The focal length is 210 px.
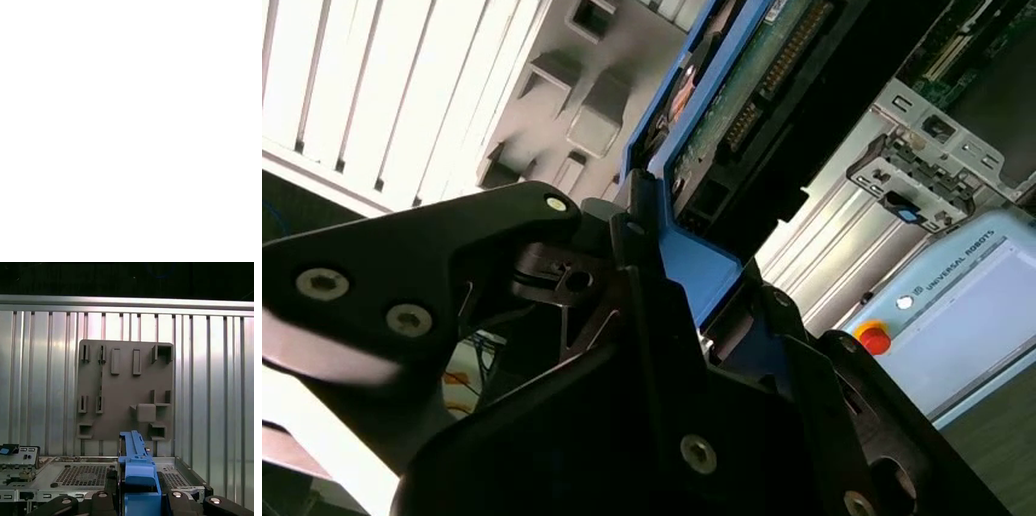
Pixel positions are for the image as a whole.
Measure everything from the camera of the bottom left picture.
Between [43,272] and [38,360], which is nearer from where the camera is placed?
[38,360]

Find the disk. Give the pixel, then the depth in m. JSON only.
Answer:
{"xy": [136, 466], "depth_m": 0.127}

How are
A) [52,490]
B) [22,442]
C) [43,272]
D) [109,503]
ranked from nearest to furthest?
[109,503]
[52,490]
[22,442]
[43,272]

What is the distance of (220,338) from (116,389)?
266mm

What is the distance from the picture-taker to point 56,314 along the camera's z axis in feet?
1.524

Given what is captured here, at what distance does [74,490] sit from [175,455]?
0.255m

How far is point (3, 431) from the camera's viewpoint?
1.466 ft

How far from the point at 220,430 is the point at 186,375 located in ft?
0.478

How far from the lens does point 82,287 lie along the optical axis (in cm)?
130.7

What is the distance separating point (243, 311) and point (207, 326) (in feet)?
0.299

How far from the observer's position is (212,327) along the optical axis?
48.3cm

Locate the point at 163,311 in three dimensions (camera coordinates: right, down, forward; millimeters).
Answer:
(82, -175, 477)

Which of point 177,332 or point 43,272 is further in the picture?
point 43,272

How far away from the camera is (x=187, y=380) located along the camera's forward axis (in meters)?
0.475

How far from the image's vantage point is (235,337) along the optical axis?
0.485 metres

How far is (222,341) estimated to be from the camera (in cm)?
48.3

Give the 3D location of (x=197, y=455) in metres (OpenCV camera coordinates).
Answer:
(0.158, 0.149, 0.467)

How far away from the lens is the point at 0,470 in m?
0.323
